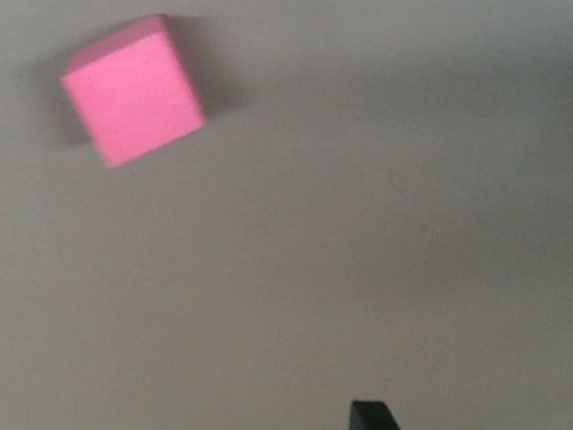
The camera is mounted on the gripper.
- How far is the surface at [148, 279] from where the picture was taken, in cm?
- 48.9 centimeters
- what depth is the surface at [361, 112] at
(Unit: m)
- 0.463 meters
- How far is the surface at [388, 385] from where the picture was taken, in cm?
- 56.5 centimeters
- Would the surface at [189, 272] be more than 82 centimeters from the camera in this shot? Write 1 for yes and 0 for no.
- 0
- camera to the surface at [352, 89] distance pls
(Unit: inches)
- 17.9 inches
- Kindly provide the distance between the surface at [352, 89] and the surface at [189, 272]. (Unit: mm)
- 169 millimeters
